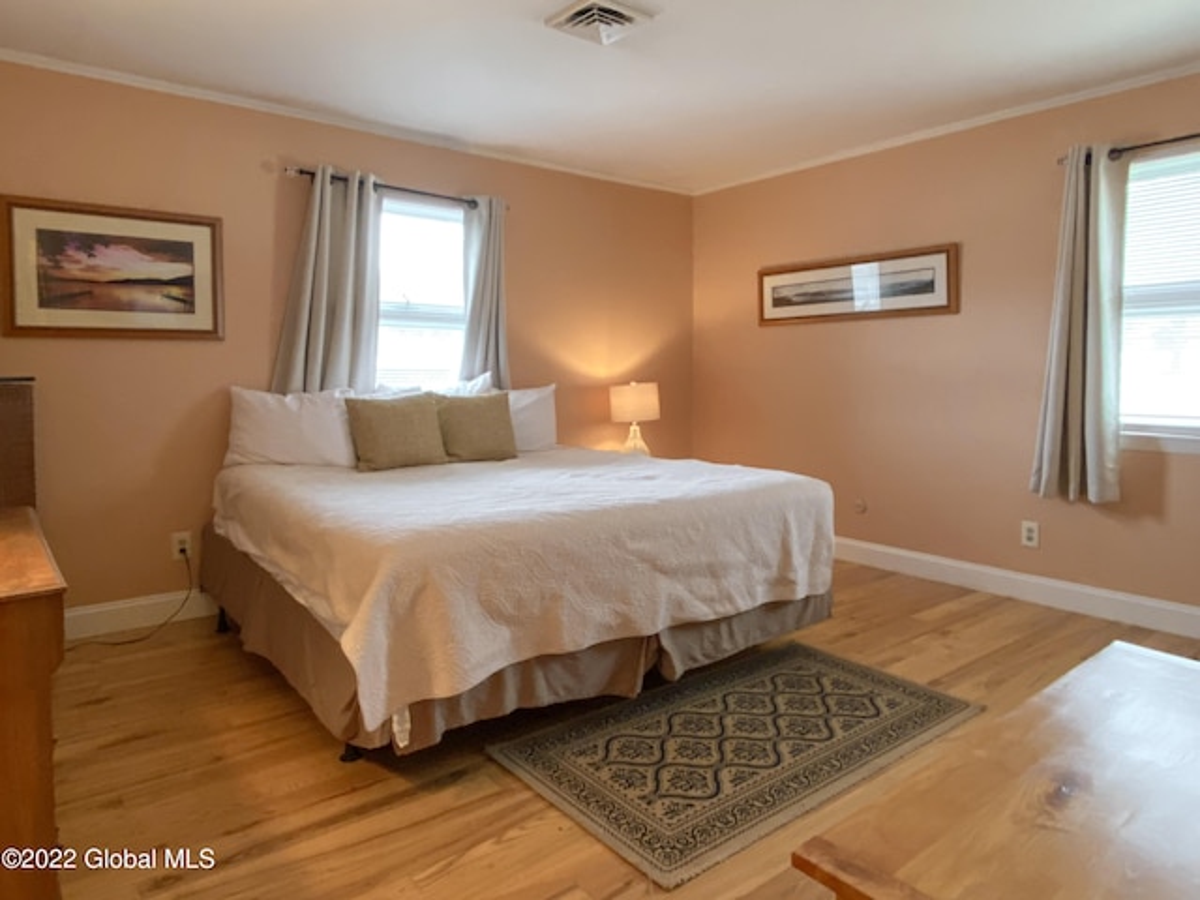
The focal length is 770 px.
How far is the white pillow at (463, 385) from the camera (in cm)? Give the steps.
Edges: (434, 392), (492, 373)
Real size: about 31.6 cm
Size in the image = sqrt((492 - 434)^2 + (392 - 373)^2) = 61 px
Depth = focal length * real size / size in the image = 770 * 31.6 / 61 = 398.9 cm
